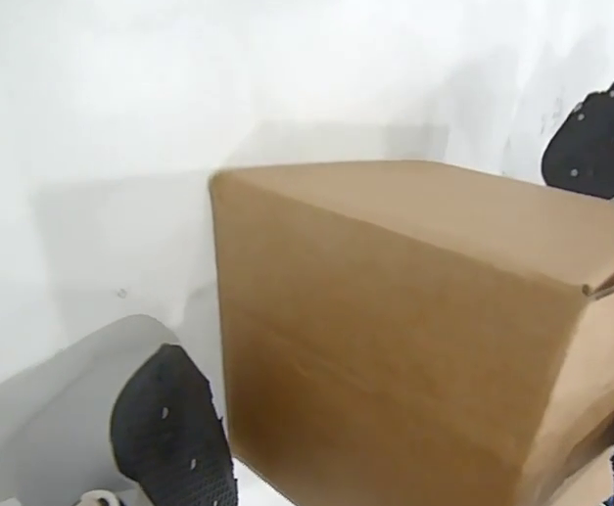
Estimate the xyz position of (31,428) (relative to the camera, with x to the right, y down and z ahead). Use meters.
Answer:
(-0.052, 0.033, 0.091)

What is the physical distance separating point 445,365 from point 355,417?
26 mm

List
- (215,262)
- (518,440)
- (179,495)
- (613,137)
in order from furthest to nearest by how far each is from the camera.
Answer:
1. (613,137)
2. (215,262)
3. (179,495)
4. (518,440)

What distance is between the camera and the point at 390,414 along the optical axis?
0.279ft

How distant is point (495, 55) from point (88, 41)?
139 millimetres

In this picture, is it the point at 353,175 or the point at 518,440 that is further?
the point at 353,175

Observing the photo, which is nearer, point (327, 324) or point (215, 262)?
point (327, 324)

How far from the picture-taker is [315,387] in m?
0.10

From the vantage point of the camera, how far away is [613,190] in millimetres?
169

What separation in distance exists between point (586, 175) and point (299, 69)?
0.12 meters

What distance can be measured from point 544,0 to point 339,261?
164mm

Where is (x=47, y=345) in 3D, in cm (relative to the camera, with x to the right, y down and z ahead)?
(-4.8, 1.7, 9.3)

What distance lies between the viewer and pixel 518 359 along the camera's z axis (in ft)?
0.22

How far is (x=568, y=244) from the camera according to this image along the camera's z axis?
0.258 feet

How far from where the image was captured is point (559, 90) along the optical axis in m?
0.22

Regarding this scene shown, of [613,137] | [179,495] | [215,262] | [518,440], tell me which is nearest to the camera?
[518,440]

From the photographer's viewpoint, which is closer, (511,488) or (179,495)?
(511,488)

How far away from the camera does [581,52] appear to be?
226 mm

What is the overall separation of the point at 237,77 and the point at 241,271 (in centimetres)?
3.9

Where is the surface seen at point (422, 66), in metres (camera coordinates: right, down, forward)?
(0.034, -0.054, 0.147)

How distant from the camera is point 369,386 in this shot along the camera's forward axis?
8.7 cm

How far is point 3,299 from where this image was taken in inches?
3.38
